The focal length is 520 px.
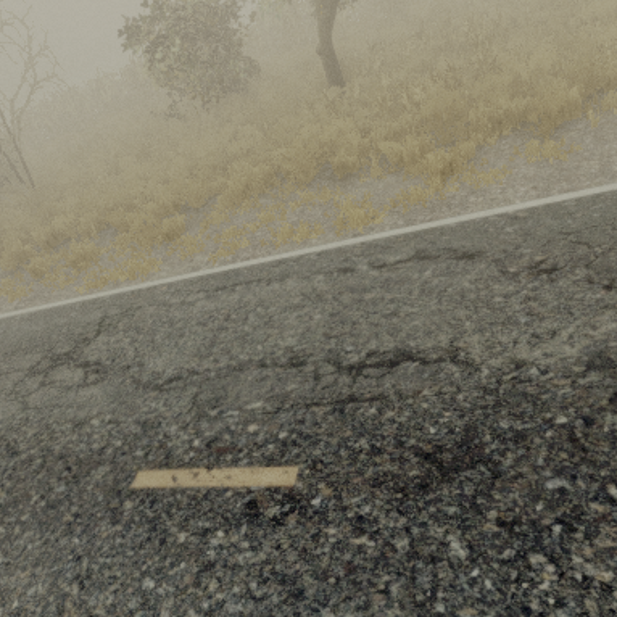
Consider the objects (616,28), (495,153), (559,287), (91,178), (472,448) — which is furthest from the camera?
(91,178)

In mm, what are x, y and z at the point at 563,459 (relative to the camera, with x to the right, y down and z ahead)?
(1558, 953, 3234)

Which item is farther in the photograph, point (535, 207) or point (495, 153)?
point (495, 153)

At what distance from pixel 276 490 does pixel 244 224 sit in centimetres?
554

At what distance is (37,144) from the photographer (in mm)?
23702

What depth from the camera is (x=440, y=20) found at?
13.5 metres

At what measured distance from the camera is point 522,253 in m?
5.21

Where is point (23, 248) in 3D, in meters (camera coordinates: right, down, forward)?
(-6.21, -1.26, 10.94)

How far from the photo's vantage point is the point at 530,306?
14.8 feet

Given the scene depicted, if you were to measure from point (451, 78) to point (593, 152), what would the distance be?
145 inches

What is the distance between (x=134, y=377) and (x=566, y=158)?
19.0ft

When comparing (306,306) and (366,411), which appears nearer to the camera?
(366,411)

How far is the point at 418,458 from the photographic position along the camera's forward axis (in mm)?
3546

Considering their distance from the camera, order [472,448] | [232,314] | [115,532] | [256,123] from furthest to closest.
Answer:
[256,123]
[232,314]
[115,532]
[472,448]

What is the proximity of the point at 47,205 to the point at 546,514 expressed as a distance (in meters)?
13.3

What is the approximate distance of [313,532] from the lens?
130 inches

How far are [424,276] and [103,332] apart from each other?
4159 millimetres

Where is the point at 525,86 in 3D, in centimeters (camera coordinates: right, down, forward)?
(326, -331, 867)

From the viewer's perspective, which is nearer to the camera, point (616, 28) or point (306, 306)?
point (306, 306)

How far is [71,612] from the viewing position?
3.31 m

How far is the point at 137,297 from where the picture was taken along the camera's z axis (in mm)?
7345

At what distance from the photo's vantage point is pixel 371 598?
2.85m
